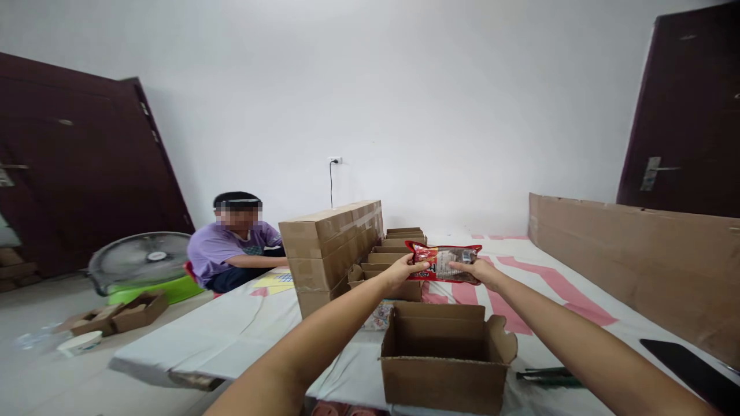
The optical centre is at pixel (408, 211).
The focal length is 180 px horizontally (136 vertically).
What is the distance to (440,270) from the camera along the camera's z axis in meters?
0.430

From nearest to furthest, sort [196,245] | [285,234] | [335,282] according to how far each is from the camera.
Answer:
1. [285,234]
2. [335,282]
3. [196,245]

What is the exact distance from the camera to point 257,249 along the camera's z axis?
4.092 ft

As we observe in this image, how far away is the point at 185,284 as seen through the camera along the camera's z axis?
1597 millimetres

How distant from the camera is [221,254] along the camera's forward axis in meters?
0.963

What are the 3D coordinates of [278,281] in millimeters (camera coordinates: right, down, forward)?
(-630, 452, 875)

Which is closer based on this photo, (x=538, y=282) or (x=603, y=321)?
(x=603, y=321)

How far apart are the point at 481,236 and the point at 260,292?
1.397m

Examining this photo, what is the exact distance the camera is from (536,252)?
106.4cm

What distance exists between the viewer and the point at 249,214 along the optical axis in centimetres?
115.8

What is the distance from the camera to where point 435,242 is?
1.290 m

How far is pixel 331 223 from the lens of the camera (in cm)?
55.6

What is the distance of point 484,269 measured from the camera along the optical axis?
1.306ft

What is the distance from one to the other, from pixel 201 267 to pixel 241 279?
48.6 cm

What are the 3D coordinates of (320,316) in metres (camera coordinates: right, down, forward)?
(-0.135, 0.214, 0.277)

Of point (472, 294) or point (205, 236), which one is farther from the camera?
point (205, 236)

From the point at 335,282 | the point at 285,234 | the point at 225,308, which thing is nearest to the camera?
the point at 285,234

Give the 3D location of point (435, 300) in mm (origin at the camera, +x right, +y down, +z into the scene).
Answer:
(99, 425, 653)

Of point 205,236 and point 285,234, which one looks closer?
point 285,234

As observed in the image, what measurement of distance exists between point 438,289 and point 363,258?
35.9cm

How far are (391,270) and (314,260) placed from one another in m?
0.257

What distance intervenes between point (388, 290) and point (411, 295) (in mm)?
197

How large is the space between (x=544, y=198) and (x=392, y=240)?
0.896 metres
